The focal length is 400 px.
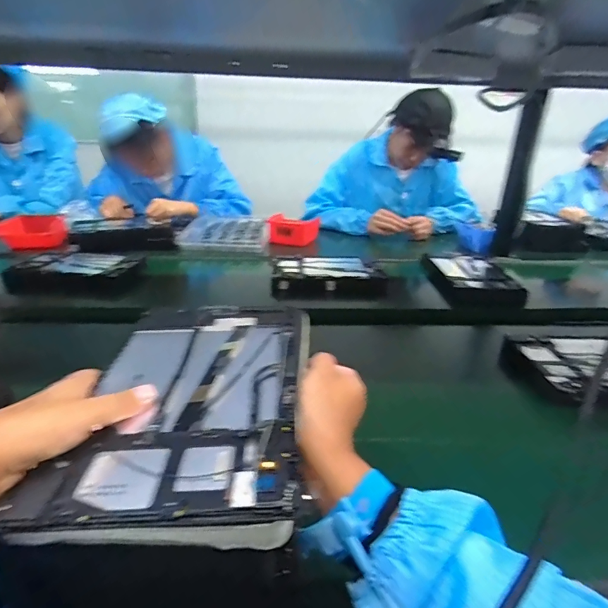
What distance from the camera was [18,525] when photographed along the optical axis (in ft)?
0.630

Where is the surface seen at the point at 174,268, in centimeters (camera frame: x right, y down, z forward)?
(-33.2, -9.0, 102.6)

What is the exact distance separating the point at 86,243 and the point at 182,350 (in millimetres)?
833

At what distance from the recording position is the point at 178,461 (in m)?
0.229

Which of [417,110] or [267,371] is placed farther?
[417,110]

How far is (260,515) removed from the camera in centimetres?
19.8

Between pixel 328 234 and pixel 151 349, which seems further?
pixel 328 234

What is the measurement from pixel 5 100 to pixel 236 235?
78.7 cm

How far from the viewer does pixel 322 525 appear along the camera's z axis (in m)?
0.239

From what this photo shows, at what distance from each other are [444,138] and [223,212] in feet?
2.257

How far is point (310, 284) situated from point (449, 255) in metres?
0.394

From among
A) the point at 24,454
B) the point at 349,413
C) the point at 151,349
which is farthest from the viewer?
the point at 151,349

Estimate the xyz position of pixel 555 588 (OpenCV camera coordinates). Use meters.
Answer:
(0.123, 0.139, 0.196)

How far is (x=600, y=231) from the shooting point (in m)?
1.226

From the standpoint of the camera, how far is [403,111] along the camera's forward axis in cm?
117.0

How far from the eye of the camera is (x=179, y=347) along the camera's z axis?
0.344 meters

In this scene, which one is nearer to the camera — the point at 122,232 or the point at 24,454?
the point at 24,454

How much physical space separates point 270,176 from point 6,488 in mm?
2119

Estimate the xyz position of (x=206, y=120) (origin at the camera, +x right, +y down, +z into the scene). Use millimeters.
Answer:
(-496, -939, 2050)

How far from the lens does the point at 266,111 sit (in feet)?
6.160

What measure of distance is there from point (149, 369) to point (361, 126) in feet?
5.234

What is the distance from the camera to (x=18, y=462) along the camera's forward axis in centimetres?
20.8

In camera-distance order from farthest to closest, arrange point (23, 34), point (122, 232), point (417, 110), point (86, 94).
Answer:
point (86, 94) > point (417, 110) > point (122, 232) > point (23, 34)
